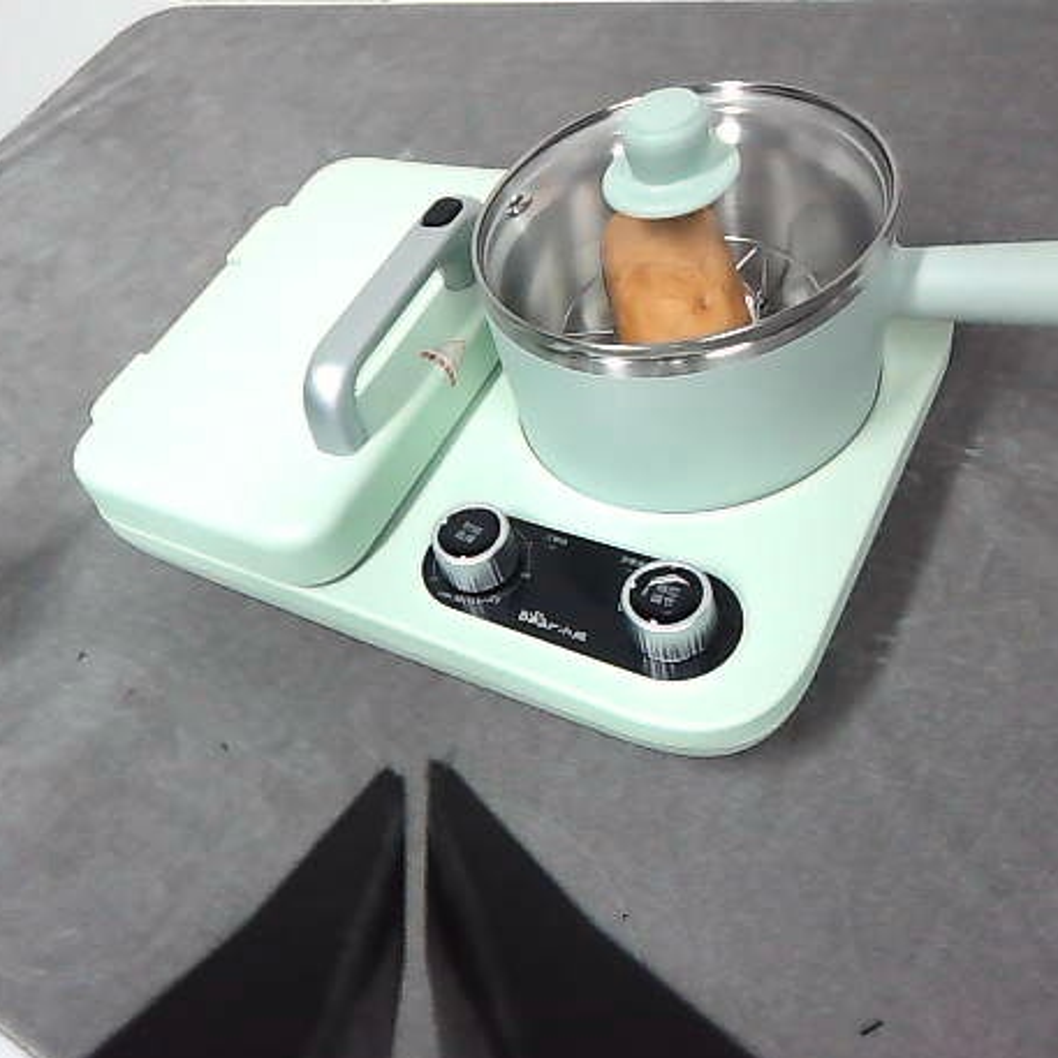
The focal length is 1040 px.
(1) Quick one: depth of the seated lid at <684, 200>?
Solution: Depth: 0.374 meters.
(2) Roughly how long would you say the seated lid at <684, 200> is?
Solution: It measures roughly 0.152 meters.
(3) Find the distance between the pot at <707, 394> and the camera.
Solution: Around 0.369 meters.
